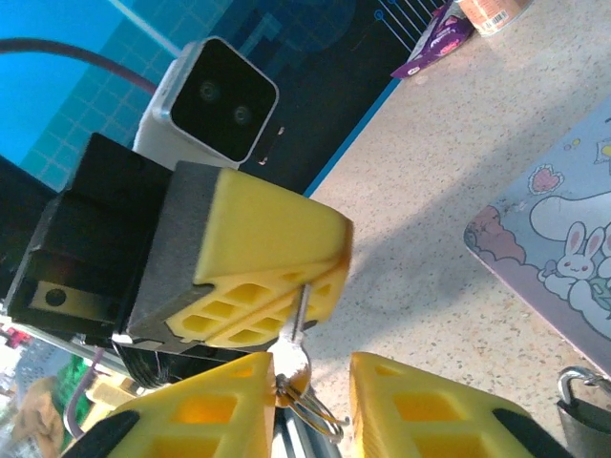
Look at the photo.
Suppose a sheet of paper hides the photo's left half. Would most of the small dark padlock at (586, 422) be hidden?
no
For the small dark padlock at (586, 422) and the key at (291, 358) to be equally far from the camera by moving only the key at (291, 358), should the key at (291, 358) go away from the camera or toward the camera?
away from the camera
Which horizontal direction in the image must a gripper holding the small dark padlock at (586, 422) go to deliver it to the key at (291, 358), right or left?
left
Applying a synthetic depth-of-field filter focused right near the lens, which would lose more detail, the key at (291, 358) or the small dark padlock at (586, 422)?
the small dark padlock
